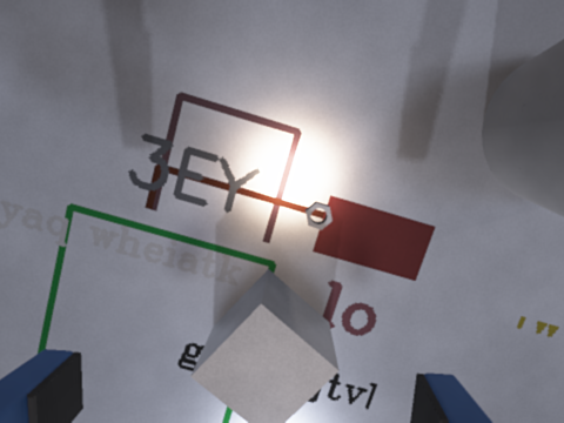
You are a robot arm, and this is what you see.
I want the one farther from the camera, the block at (267, 354) or the spot at (181, 223).
1. the spot at (181, 223)
2. the block at (267, 354)
Answer: 1
Based on this photo, what's the distance between the spot at (505, 102) and the nut at (324, 221)?
1. 4 cm
2. 16 cm
3. 8 cm
Answer: 3
How far back from the spot at (505, 102) is the spot at (344, 310) along the optical axis?
1. 3 cm
2. 6 cm
Answer: 1
What's the distance from my viewpoint to the nut at (324, 221)?
1. 15 cm
2. 26 cm
Answer: 1
